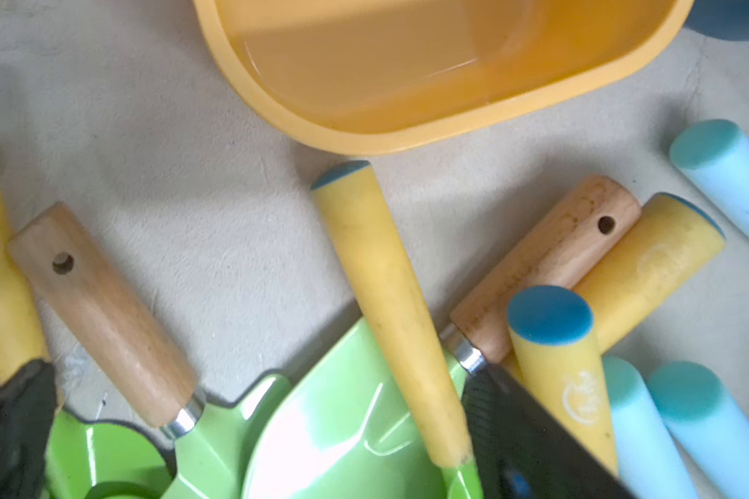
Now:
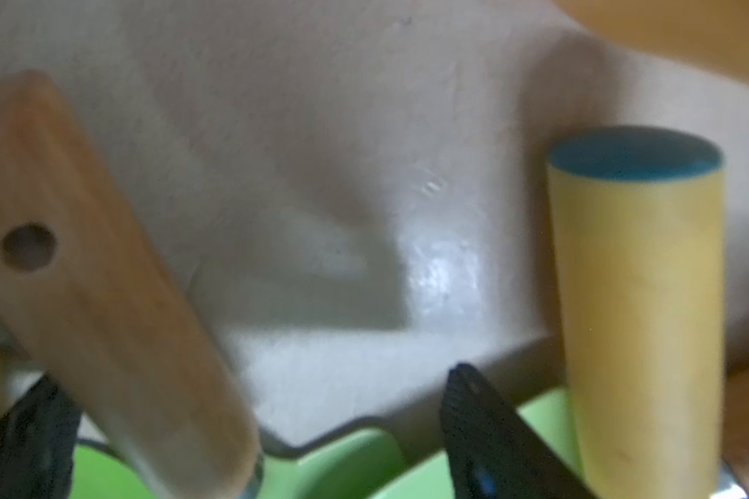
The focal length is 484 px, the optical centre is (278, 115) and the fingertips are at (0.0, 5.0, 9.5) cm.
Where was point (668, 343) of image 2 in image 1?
[374, 255]
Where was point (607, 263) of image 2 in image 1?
[336, 225]
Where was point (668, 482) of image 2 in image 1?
[406, 334]
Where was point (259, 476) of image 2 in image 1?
[200, 404]
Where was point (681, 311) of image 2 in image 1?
[373, 237]
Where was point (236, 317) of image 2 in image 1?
[182, 318]
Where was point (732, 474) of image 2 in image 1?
[467, 339]
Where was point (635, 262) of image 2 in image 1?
[344, 219]
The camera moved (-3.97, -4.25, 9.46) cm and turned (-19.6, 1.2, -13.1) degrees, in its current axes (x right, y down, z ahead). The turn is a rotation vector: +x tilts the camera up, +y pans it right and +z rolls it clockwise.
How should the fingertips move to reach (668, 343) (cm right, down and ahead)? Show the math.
In image 1: (374, 255)
Lens distortion: small
Without the rotation = (374, 255) rotated by (19.6, -1.2, 13.1) degrees = (345, 103)
Shift in x = 345 - 668 = -323 px
Pixels from centre = 345 - 278 = 67 px
Depth = (focal length × move right - pixels from centre × move ahead) / shift = (484 × (-3.97) - 67 × 9.46) / (-323) = (-1921.48 - 633.82) / (-323) = -2555.3 / (-323) = 7.9 cm
Right of the camera ≈ 6.4 cm
Down from the camera ≈ 3.5 cm
From the fingertips = (right, down, depth) - fingertips = (6.4, 3.5, 7.9) - (0.0, 5.0, 9.5) = (6.4, -1.5, -1.6) cm
Is that point where the fingertips would close? no
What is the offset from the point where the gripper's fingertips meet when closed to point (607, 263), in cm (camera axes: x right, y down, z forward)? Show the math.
In image 1: (336, 225)
Lens distortion: small
Without the rotation = (336, 225) rotated by (19.6, -1.2, 13.1) degrees = (318, 68)
Shift in x = 318 - 607 = -289 px
Pixels from centre = 318 - 278 = 40 px
Depth = (focal length × move right - pixels from centre × move ahead) / shift = (484 × (-3.97) - 40 × 9.46) / (-289) = (-1921.48 - 378.4) / (-289) = -2299.88 / (-289) = 8.0 cm
Right of the camera = (x - centre x) × depth / focal length = (607 - 278) × 8.0 / 484 = 5.4 cm
Down from the camera = (y - centre y) × depth / focal length = (263 - 115) × 8.0 / 484 = 2.4 cm
From the fingertips = (right, down, depth) - fingertips = (5.4, 2.4, 8.0) - (0.0, 5.0, 9.5) = (5.4, -2.6, -1.5) cm
Is that point where the fingertips would close? no
